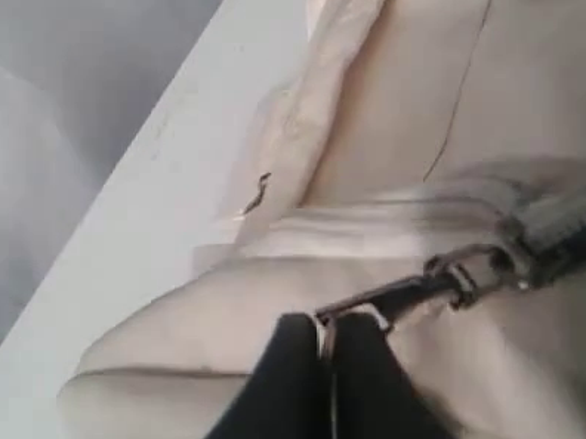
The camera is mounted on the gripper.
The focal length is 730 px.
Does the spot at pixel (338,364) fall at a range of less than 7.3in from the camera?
yes

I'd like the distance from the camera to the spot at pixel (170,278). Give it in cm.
~47.1cm

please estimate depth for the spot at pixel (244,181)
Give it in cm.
~46.4cm

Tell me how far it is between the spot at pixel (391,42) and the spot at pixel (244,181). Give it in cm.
~13.9cm

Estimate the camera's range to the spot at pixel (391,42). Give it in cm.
~37.6cm

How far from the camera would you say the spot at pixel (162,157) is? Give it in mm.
~555mm

